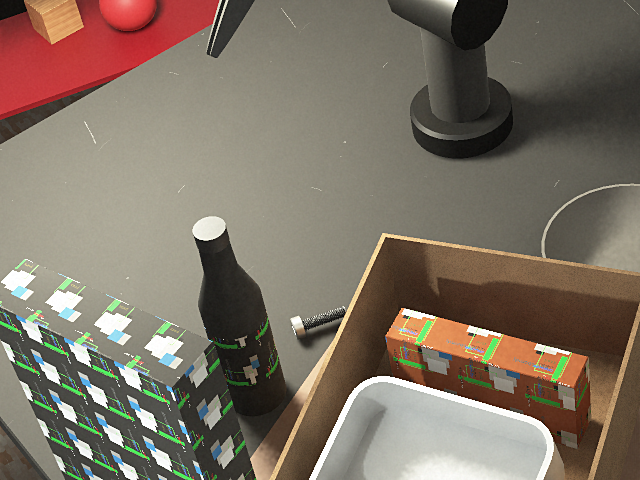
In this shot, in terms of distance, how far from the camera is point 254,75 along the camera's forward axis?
72.86 inches

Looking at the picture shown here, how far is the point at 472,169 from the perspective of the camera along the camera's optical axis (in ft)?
5.486

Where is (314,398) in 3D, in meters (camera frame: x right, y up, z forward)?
(-0.005, -0.140, 1.328)

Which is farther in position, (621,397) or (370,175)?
(370,175)

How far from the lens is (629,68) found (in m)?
1.752

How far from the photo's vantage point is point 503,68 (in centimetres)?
178.7

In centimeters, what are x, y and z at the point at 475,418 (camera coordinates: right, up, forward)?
(13.3, -15.2, 128.6)

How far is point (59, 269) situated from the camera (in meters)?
1.661

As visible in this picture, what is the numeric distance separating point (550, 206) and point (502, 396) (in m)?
0.306

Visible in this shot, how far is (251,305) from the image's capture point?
54.29 inches

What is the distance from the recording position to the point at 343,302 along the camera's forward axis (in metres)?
1.561

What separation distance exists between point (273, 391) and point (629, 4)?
712 mm

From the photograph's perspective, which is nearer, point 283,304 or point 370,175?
point 283,304

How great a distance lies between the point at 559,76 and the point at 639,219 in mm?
268

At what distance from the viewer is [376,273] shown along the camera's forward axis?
1439mm

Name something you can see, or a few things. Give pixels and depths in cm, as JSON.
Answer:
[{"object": "box", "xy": [494, 371], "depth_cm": 135.6}, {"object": "bottle", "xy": [237, 323], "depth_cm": 137.8}]

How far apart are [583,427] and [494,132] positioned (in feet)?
1.350

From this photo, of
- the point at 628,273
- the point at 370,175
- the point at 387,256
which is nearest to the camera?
the point at 628,273
